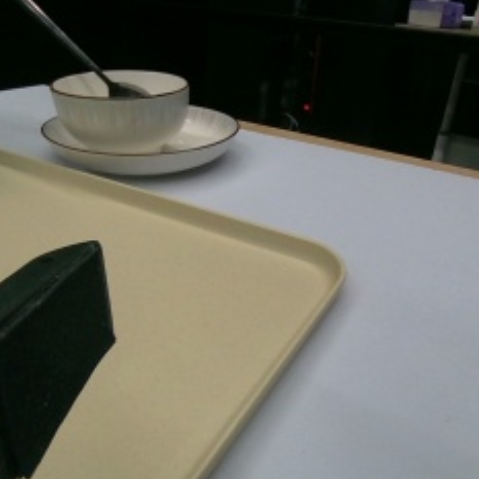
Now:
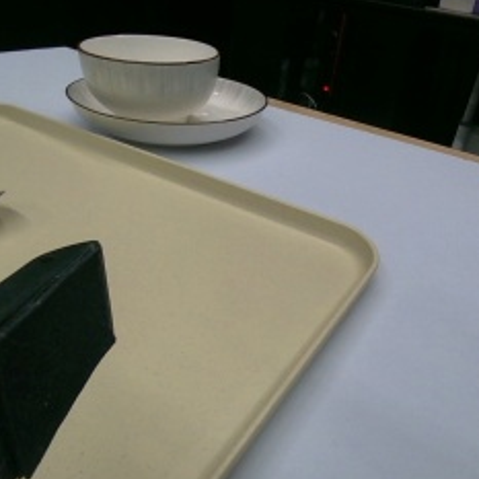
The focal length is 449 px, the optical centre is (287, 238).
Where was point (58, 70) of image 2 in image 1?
[34, 109]
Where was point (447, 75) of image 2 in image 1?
[422, 87]
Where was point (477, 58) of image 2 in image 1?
[450, 69]
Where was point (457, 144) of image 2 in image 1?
[437, 154]
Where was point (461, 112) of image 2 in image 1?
[439, 122]
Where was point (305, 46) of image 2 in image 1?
[282, 68]
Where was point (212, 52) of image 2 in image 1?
[182, 83]
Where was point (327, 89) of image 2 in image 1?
[308, 107]
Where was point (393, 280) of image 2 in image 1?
[363, 291]
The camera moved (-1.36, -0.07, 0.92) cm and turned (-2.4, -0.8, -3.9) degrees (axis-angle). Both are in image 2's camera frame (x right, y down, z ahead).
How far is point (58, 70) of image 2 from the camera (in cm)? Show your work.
Same point in image 1: (34, 109)
Lens distortion: small
Corrected for the turn = (34, 109) rotated by (2.4, 0.8, 3.9) degrees = (49, 73)
Shift in x = 49 − 58 = -9 px, too small to triangulate
Estimated depth ≈ 53.9 cm
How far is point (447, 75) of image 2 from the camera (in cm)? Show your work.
Same point in image 1: (422, 87)
Lens distortion: small
Corrected for the turn = (422, 87) rotated by (2.4, 0.8, 3.9) degrees = (442, 75)
Shift in x = 442 − 447 = -5 px, too small to triangulate
Estimated depth ≈ 155.6 cm
